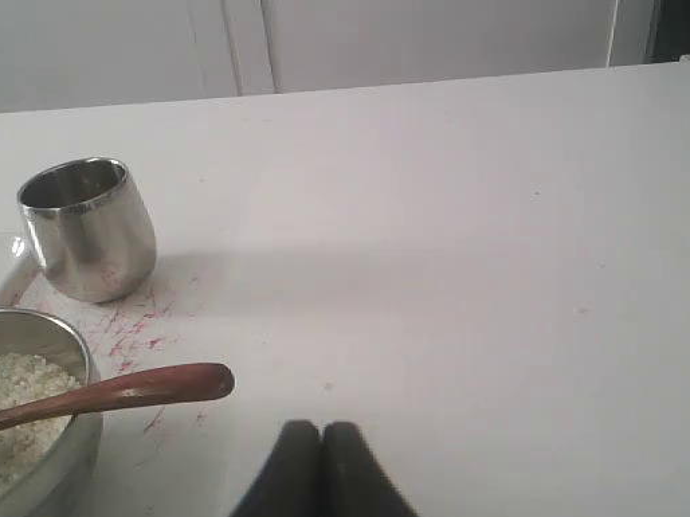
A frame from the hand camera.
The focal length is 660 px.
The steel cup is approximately 74 mm in width.
